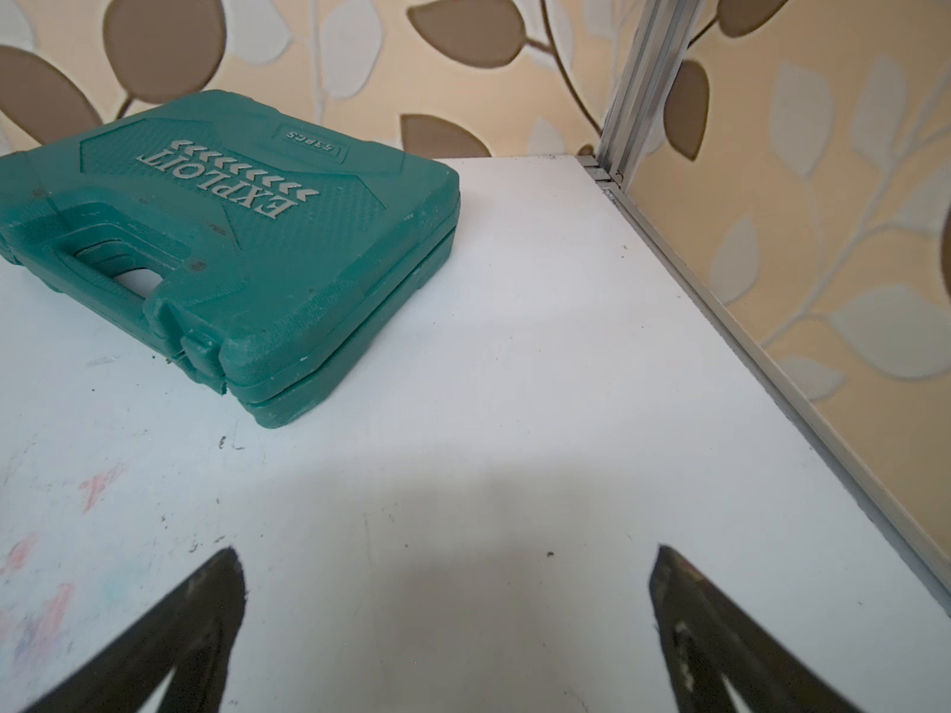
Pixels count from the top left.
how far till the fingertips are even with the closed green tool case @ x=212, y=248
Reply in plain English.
Projected onto the approach axis, the distance from the fingertips to the closed green tool case @ x=212, y=248 comes to 13.3 cm.
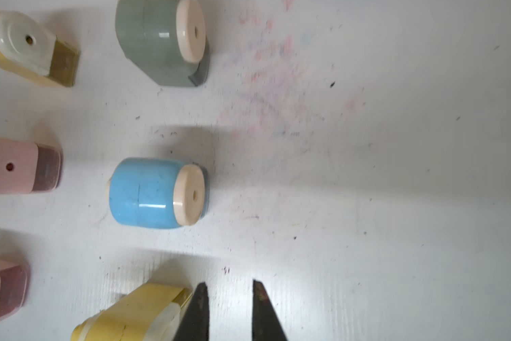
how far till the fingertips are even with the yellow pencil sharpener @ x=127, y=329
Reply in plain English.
Projected onto the approach axis, the distance from the fingertips to the yellow pencil sharpener @ x=127, y=329 comes to 4.5 cm.
